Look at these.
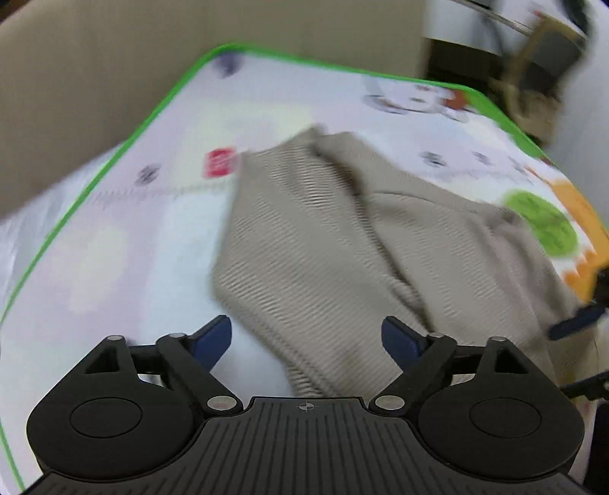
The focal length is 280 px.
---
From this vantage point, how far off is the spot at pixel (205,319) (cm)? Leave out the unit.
22.2
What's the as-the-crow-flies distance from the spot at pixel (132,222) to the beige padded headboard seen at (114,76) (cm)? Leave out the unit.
25.6
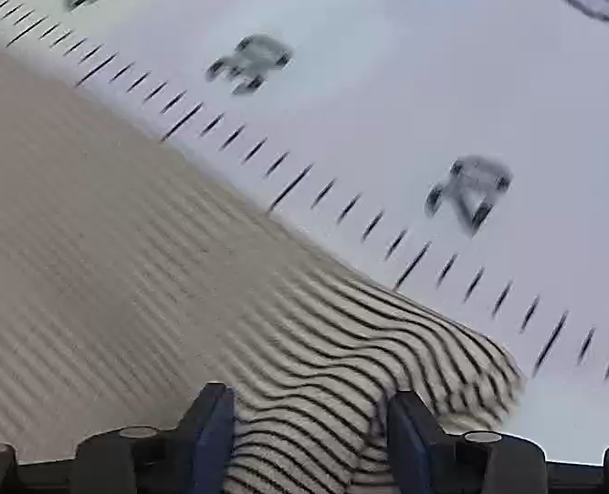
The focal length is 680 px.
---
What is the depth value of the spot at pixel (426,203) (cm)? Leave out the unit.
20.0
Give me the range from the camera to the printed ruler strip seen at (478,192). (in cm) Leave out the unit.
20.2
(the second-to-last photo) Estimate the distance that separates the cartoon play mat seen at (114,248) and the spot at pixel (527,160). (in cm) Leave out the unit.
67.1
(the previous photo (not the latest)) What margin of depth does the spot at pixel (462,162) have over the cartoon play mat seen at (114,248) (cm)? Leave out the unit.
11.4
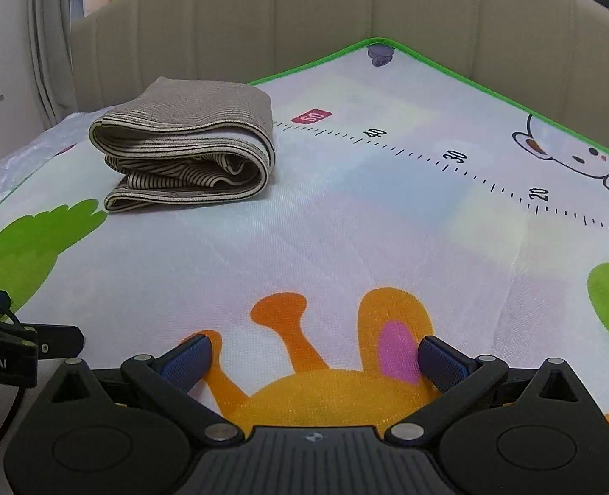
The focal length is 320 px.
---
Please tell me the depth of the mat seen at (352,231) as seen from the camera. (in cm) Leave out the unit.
20.3
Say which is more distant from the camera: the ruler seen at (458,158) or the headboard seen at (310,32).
headboard
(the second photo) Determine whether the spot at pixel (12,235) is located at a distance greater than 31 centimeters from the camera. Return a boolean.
false
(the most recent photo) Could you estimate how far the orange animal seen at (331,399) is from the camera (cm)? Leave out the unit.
12.0
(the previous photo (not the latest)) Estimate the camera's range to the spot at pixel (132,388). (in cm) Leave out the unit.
13.1
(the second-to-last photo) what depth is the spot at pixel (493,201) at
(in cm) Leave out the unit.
20.0
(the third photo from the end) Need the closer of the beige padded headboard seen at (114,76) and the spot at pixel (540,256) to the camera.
spot at pixel (540,256)
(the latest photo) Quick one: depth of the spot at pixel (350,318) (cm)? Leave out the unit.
15.2
